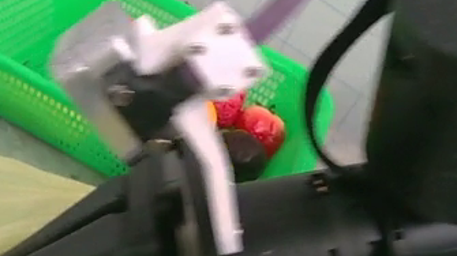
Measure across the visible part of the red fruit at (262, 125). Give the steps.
Physical size ≈ 5.8 cm
Opposite edges: (244, 109), (281, 143)
Size in pixels = √((281 - 244)² + (143 - 109)²) = 50 px
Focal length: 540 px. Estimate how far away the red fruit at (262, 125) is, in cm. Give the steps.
Distance = focal length · physical size / size in pixels = 540 · 5.8 / 50 = 62.6 cm
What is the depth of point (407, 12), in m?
0.137
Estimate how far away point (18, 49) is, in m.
0.608
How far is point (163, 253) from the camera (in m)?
0.175
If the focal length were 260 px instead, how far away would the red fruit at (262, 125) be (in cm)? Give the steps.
Distance = focal length · physical size / size in pixels = 260 · 5.8 / 50 = 30.2 cm
